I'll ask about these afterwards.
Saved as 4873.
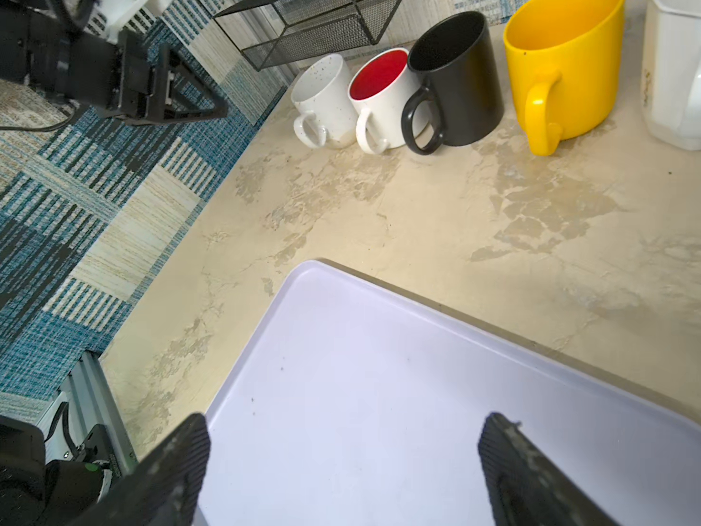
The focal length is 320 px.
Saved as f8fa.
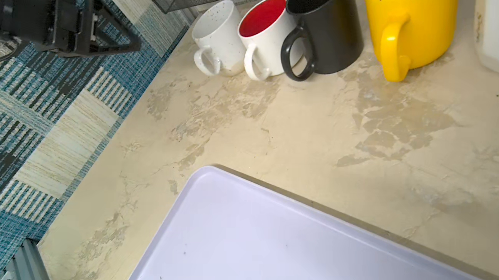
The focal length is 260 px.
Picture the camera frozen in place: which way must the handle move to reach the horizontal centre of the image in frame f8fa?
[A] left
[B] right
[A] left
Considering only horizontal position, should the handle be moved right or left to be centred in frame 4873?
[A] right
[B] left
[B] left
